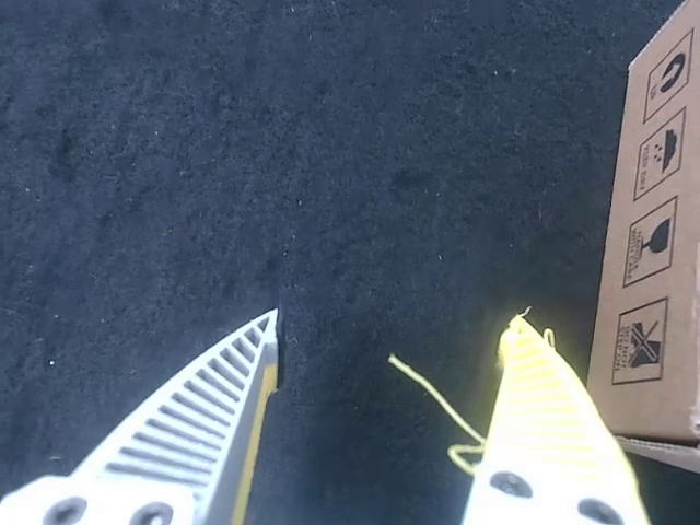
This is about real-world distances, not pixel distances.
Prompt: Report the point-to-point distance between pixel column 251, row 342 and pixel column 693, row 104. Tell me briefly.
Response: Just about 151mm.

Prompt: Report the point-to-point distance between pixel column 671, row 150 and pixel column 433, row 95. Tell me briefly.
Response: Just about 84mm.

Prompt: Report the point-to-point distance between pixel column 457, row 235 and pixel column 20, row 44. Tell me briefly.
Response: Just about 185mm.

